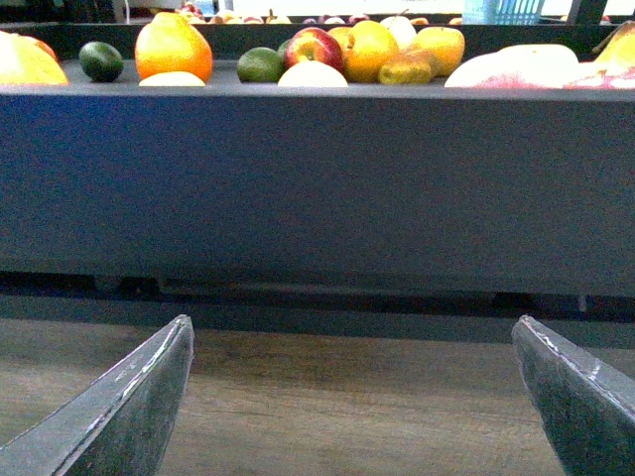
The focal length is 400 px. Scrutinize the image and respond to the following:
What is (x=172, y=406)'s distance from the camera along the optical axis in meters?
0.09

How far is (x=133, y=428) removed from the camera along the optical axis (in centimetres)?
7.4

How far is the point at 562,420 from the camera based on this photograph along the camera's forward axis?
8.3cm

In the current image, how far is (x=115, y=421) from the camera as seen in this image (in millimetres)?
68

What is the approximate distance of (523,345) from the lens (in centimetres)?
9.7

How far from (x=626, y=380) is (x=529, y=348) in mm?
21

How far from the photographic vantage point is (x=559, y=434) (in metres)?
0.08

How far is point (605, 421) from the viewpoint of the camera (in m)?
0.07

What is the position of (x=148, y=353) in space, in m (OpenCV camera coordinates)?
(-0.035, 0.023, 0.081)

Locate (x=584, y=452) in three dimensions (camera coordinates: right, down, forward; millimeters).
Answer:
(53, 42, 78)

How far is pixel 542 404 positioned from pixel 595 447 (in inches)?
0.58

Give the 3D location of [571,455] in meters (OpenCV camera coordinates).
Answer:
(0.053, 0.044, 0.082)

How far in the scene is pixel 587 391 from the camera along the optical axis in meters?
0.08

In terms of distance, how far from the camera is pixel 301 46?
19.82 inches

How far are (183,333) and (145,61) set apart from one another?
0.51 m
